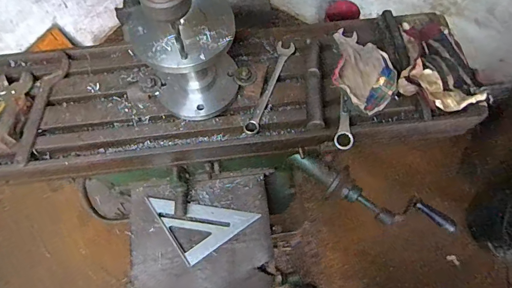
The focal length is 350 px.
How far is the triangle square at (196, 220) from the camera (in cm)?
74.9
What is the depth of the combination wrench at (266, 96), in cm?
69.4
